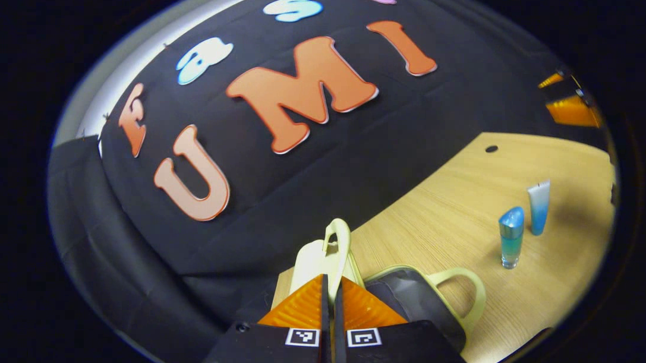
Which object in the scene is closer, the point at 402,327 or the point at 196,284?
the point at 402,327

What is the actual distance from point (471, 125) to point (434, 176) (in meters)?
0.308

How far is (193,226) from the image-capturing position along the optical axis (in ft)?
1.885

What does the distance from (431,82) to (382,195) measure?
51.0cm

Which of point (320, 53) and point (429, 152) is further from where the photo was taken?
point (429, 152)

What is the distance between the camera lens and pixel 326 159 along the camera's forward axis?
574 mm

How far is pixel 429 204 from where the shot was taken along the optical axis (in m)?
0.530

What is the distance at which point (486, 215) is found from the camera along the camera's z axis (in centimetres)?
33.5

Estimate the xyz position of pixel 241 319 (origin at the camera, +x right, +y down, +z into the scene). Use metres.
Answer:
(-0.426, 0.771, 0.646)

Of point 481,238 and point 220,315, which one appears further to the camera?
point 220,315

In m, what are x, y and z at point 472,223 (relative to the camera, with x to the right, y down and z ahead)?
(0.369, 0.110, 0.351)

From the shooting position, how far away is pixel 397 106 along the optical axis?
0.546 meters

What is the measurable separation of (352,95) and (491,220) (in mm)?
545

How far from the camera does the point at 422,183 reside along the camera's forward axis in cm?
64.1

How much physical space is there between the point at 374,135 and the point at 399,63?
1.059ft

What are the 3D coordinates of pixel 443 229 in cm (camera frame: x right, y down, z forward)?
(31.6, 13.7, 41.4)

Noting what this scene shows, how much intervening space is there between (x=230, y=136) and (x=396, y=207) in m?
0.610

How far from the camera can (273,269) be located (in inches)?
26.20

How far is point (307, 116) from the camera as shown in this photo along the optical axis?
1.714 feet

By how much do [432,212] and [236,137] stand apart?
640 mm

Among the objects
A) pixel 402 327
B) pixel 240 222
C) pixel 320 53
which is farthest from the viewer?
pixel 240 222

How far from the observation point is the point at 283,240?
636 mm

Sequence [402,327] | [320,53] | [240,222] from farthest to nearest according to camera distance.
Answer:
[240,222] → [320,53] → [402,327]
